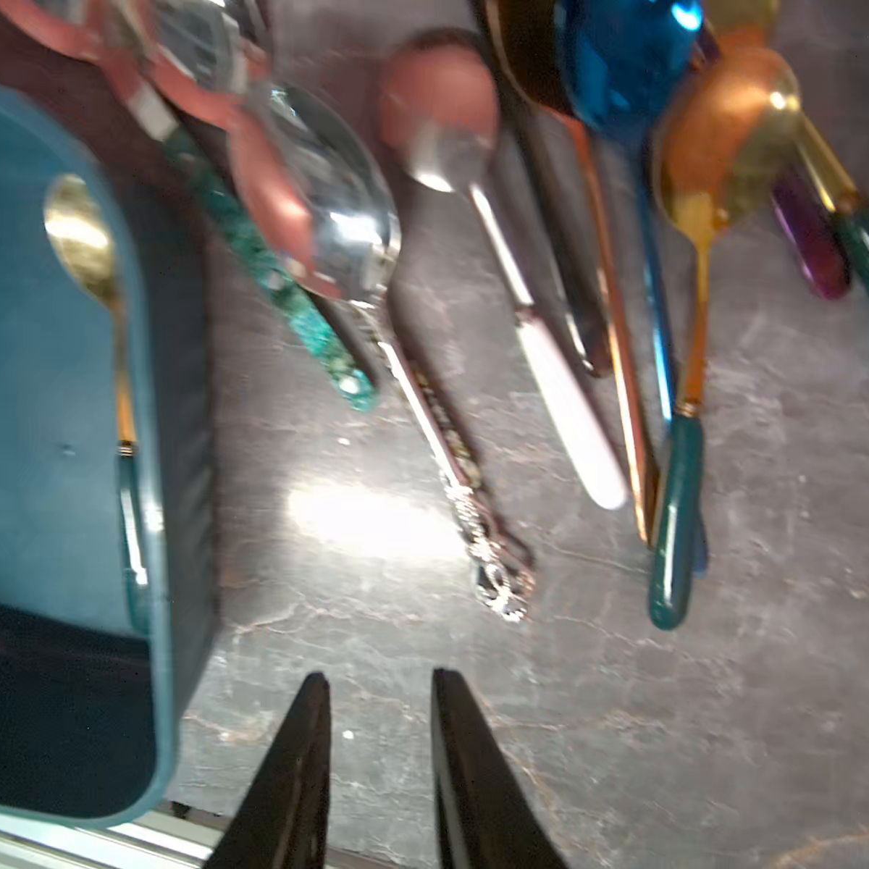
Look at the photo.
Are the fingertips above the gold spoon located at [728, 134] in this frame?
no
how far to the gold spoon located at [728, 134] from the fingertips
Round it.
0.18 m
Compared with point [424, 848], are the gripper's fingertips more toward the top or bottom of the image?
top
